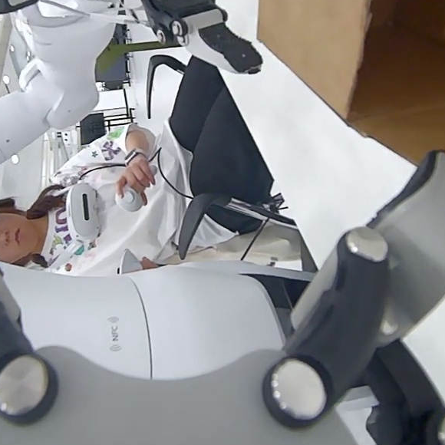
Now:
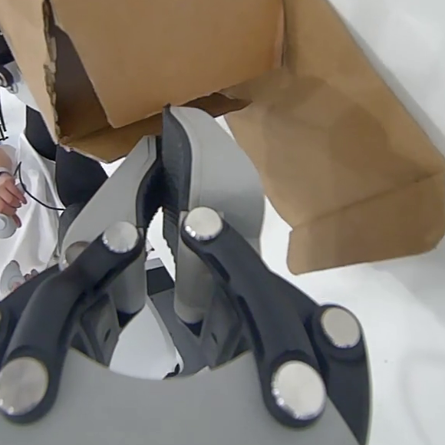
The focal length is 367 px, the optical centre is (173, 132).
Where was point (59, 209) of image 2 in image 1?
[187, 197]
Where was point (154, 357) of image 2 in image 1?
hidden
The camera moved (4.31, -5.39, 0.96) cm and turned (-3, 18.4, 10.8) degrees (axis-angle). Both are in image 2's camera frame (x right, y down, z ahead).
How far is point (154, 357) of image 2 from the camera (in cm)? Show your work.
Same point in image 1: hidden, so can't triangulate
Estimated depth ≈ 48.1 cm
